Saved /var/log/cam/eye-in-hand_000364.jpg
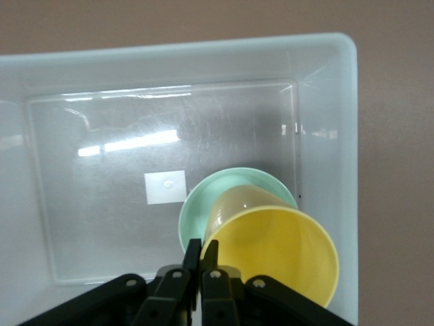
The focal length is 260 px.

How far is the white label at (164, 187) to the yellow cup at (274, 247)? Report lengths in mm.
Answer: 143
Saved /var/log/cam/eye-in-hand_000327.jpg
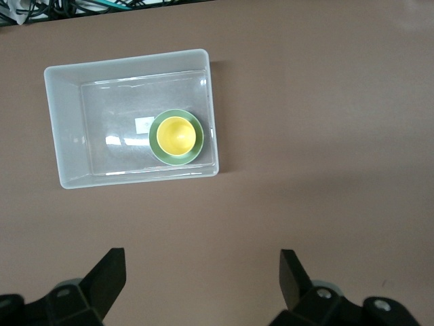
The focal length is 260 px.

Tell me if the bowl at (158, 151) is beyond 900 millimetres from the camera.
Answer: no
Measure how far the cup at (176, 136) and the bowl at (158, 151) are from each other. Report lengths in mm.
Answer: 53
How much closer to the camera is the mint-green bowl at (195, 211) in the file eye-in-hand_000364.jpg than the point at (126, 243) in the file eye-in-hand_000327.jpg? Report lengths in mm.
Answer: 361
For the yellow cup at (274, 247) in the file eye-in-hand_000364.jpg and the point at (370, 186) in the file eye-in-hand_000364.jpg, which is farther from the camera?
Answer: point at (370, 186) in the file eye-in-hand_000364.jpg
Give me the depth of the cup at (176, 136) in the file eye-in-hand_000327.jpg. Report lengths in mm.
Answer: 573
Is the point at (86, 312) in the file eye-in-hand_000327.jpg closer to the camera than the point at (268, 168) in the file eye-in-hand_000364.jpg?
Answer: yes
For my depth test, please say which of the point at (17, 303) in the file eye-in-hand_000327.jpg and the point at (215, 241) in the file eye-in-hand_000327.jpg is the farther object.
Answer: point at (215, 241) in the file eye-in-hand_000327.jpg
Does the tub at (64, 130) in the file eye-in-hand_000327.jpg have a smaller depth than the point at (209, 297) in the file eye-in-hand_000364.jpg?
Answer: no
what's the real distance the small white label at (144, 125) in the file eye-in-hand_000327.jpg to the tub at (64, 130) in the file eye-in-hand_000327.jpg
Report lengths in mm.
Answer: 164
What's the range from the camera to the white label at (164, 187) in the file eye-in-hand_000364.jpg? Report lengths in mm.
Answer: 297
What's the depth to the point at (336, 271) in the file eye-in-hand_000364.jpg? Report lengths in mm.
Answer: 144
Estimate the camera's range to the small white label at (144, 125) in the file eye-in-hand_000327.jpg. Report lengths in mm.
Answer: 610
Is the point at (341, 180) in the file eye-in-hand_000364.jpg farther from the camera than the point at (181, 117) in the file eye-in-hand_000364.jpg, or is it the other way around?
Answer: point at (181, 117) in the file eye-in-hand_000364.jpg
